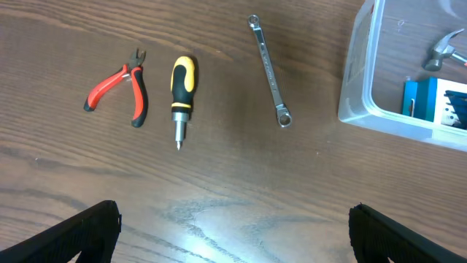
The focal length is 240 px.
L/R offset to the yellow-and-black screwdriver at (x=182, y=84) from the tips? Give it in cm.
Roughly 6.6 cm left for the yellow-and-black screwdriver at (x=182, y=84).
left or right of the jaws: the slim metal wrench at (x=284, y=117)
My answer: right.
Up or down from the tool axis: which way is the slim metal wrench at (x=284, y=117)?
In the gripper's frame, the vertical direction toward the slim metal wrench at (x=284, y=117) is down.
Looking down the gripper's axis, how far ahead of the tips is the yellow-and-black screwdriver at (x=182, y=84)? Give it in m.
0.225 m from the fingertips.
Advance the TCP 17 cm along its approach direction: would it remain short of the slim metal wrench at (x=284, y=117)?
Yes
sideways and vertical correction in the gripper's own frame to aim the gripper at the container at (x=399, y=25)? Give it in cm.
To line the gripper up with the container at (x=399, y=25) in its own frame, it should move 23.1 cm right and 6.1 cm up.
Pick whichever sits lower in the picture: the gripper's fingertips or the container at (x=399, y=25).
In the picture, the gripper's fingertips appear lower than the container at (x=399, y=25).
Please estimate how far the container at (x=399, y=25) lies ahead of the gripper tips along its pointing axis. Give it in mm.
Roughly 293 mm.
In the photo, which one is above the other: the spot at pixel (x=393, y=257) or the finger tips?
The finger tips appear above the spot at pixel (x=393, y=257) in the photo.
